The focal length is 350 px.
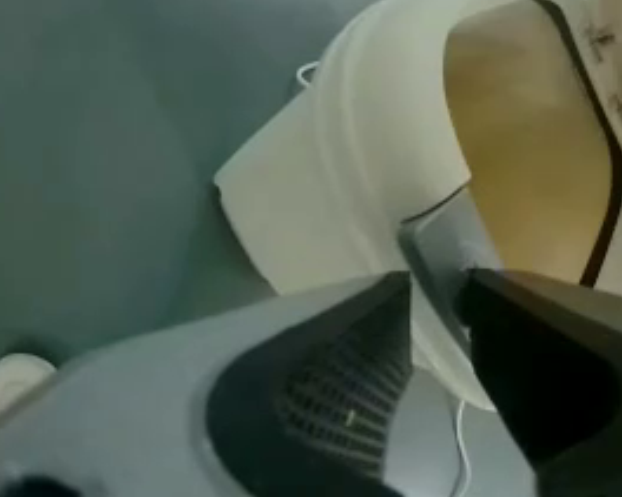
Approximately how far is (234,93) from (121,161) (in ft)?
0.526

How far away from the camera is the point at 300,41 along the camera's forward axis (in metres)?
0.482

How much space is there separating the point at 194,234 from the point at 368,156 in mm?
345

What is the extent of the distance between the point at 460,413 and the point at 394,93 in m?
0.651

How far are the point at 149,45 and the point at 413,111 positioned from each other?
16.14 inches

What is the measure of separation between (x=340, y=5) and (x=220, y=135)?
31.9 cm

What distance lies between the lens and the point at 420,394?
0.583 meters

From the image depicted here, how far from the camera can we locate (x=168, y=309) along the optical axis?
16.54 inches

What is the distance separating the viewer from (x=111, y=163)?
38.5 cm

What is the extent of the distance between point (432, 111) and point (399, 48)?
2.7 cm

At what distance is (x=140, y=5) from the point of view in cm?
37.5

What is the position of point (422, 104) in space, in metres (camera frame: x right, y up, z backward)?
(0.037, 0.047, -0.109)

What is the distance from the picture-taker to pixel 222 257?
1.460 ft

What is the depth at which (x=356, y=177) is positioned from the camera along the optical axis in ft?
0.414

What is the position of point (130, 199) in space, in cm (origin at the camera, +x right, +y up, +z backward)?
(-19.7, 4.2, -39.7)

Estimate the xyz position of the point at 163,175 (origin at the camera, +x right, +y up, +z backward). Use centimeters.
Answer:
(-16.9, 7.3, -41.1)

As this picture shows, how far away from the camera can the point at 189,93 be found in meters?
0.417

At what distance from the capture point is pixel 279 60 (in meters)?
0.467
